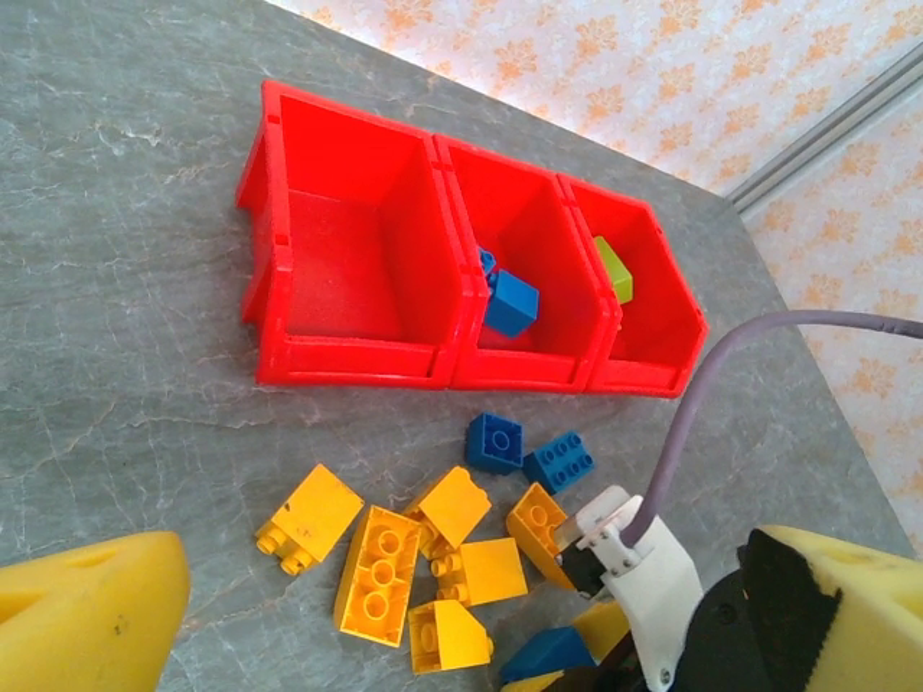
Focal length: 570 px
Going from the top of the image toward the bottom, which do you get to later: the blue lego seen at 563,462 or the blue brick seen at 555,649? the blue brick
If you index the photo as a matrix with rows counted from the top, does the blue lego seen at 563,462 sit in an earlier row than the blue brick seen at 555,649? yes
